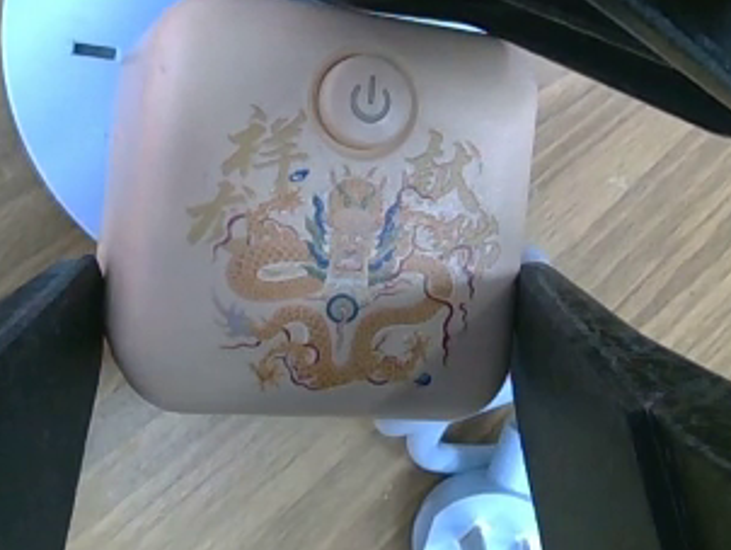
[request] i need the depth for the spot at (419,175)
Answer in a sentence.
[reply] The picture puts the spot at (419,175) at a depth of 12.9 centimeters.
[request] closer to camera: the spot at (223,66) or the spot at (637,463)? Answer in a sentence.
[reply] When the spot at (223,66) and the spot at (637,463) are compared by distance to the camera, the closer is the spot at (637,463).
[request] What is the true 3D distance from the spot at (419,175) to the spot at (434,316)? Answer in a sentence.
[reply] The segment joining the spot at (419,175) and the spot at (434,316) has a length of 1.9 centimeters.
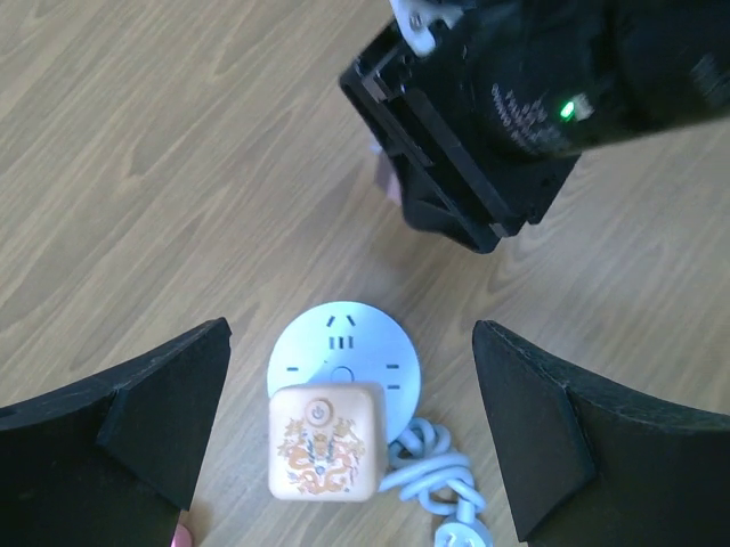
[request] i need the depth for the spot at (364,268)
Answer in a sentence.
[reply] The picture puts the spot at (364,268) at a depth of 32.8 centimeters.
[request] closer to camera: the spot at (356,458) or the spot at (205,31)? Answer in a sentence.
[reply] When the spot at (356,458) and the spot at (205,31) are compared by distance to the camera, the closer is the spot at (356,458).
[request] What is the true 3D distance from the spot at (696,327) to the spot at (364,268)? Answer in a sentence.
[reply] The segment joining the spot at (696,327) and the spot at (364,268) has a length of 23.3 centimeters.
